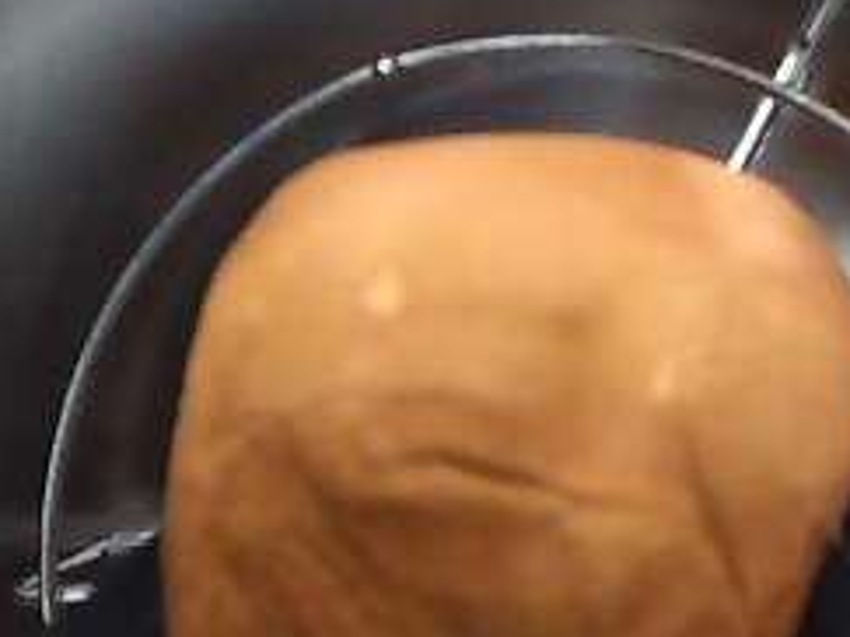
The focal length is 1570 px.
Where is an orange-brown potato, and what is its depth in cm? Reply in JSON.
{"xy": [522, 421], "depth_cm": 9.3}
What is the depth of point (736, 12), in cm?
12.1
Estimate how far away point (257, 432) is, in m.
0.10
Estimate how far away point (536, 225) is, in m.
0.10
